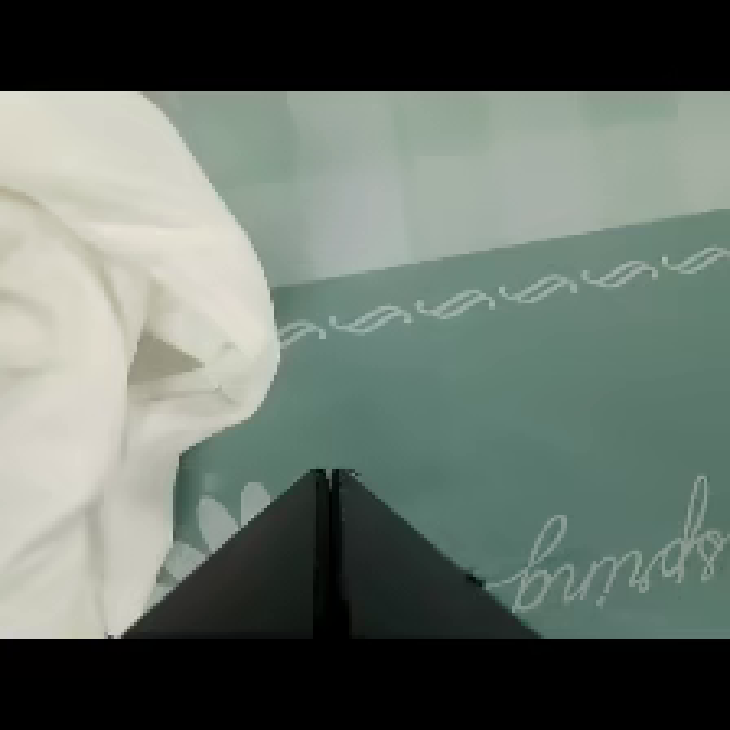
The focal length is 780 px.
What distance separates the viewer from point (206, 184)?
11.31 inches

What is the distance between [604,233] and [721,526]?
0.14 meters

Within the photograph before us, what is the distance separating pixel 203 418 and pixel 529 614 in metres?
0.16

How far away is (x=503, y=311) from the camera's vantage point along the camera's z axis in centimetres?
31.8

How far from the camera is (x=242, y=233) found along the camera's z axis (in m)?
0.29

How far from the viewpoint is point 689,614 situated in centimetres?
33.5

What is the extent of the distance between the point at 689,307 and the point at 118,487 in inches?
9.57

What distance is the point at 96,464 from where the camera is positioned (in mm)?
289

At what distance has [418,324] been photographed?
31.4 centimetres

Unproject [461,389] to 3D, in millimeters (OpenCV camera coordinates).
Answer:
(49, 5, 318)

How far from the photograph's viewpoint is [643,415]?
0.33m

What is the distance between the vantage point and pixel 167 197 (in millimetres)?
284

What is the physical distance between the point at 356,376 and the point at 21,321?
0.420 feet

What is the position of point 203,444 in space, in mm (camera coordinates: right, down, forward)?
(-53, 26, 307)

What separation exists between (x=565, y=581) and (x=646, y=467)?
59 millimetres

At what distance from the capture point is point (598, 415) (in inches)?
12.83

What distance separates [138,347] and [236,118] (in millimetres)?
95

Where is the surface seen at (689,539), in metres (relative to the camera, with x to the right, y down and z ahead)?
(0.149, 0.069, 0.334)
